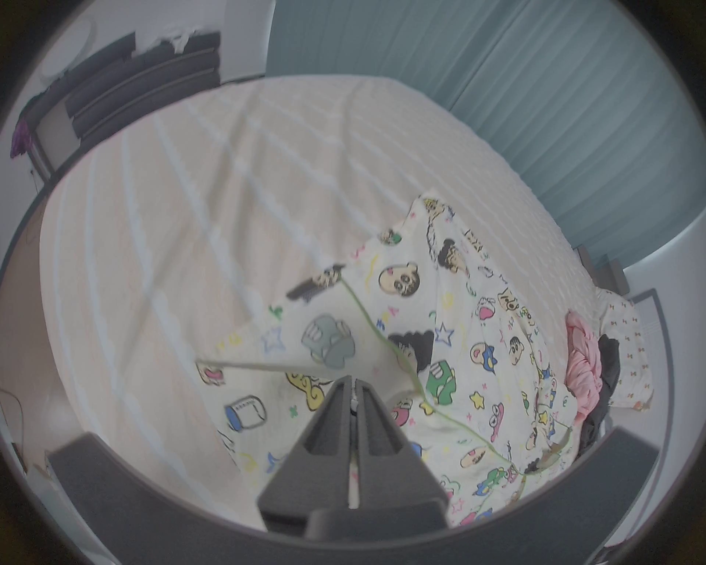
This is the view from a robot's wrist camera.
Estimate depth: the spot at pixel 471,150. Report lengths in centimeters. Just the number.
51.0
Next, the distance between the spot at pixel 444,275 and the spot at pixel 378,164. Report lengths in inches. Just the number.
8.2
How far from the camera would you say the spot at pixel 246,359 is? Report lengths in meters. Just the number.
0.132
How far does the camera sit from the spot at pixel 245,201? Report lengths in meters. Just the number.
0.186
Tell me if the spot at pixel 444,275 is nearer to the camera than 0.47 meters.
Yes.
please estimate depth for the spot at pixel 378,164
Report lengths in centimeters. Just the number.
28.4
